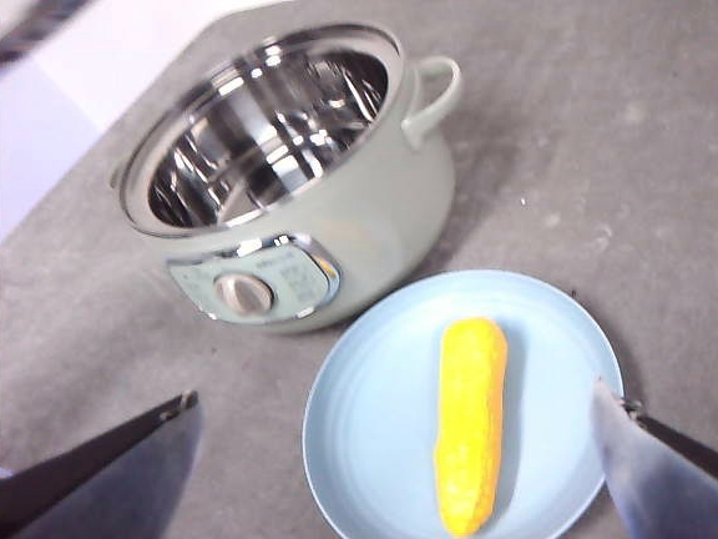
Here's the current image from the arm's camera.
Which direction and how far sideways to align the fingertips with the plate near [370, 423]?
For the plate near [370, 423]: 20 mm to the left.

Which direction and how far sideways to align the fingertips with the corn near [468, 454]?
For the corn near [468, 454]: 37 mm to the right.

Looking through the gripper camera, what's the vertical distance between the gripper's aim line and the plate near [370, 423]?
Offset is 143 mm down.

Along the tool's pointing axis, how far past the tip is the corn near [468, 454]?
It's 142 mm.

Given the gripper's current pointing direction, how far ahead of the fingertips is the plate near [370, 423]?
About 206 mm.

